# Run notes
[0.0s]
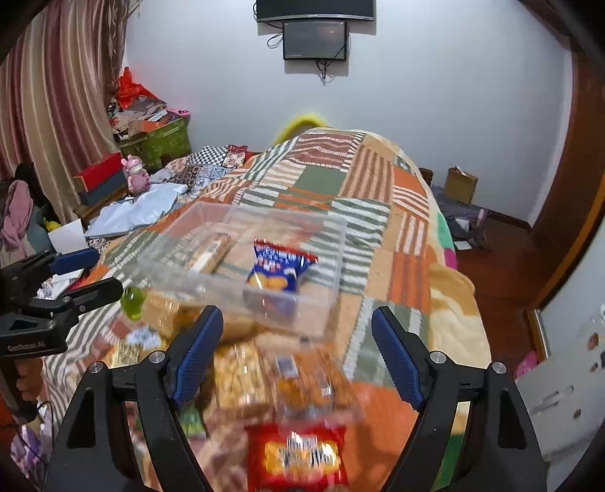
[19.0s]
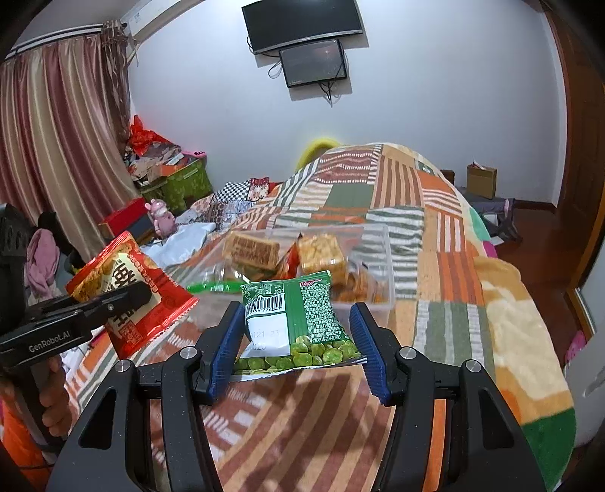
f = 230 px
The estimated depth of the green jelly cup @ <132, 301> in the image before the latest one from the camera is 0.265 m.
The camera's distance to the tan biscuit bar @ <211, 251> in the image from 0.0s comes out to 0.344 m.
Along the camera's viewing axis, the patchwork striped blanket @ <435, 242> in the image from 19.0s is 0.393 m out.
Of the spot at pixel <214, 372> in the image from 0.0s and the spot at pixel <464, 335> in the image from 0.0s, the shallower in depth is the spot at pixel <214, 372> in the image from 0.0s.
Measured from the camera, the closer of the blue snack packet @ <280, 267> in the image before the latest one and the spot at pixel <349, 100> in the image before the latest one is the blue snack packet @ <280, 267> in the image before the latest one.
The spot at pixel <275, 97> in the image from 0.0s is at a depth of 1.347 m.
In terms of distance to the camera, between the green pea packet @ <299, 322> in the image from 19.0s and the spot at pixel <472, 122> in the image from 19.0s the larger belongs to the spot at pixel <472, 122> in the image from 19.0s.
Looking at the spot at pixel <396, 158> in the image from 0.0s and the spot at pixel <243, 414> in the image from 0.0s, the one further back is the spot at pixel <396, 158> in the image from 0.0s.
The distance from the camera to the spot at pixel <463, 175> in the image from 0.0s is 1.081 m.
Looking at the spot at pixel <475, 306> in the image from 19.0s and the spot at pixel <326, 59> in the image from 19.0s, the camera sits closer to the spot at pixel <475, 306> in the image from 19.0s.
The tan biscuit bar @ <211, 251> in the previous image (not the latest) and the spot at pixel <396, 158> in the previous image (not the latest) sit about 0.652 m from each other.
